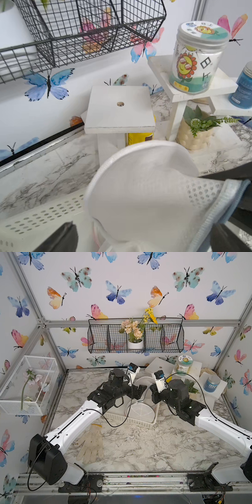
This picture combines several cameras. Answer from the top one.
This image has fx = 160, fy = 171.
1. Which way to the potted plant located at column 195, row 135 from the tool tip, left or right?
Going by the photo, right.
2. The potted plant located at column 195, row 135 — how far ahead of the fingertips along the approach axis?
That'd be 33.1 centimeters.
